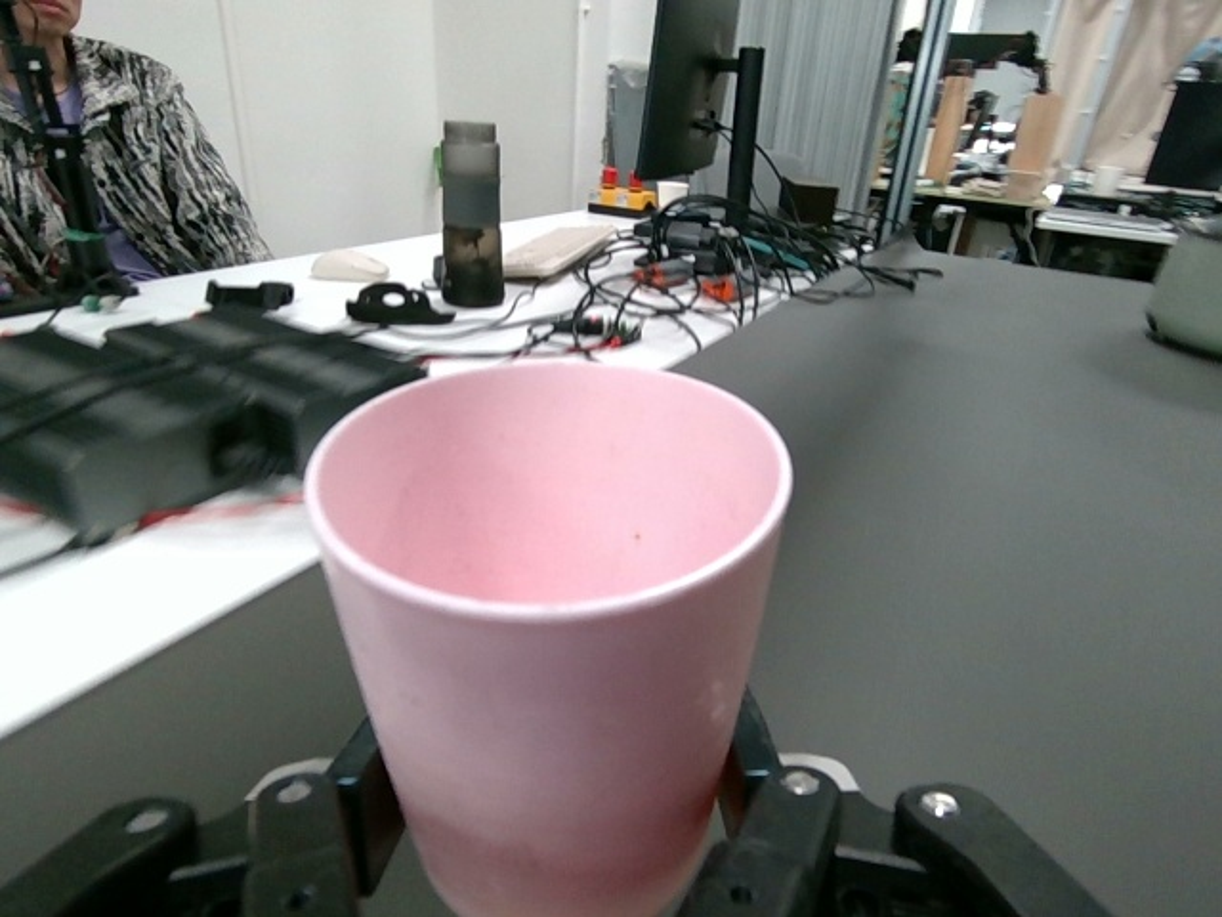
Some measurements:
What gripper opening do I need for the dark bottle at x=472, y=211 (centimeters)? about 6.6 centimeters
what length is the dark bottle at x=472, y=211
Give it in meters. about 0.211 meters
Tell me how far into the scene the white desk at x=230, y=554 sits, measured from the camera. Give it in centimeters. about 41.7 centimeters
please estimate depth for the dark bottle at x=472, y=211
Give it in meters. about 0.882 meters
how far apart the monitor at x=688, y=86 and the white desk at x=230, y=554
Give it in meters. about 0.928 meters
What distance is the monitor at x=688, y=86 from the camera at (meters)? about 1.054 meters
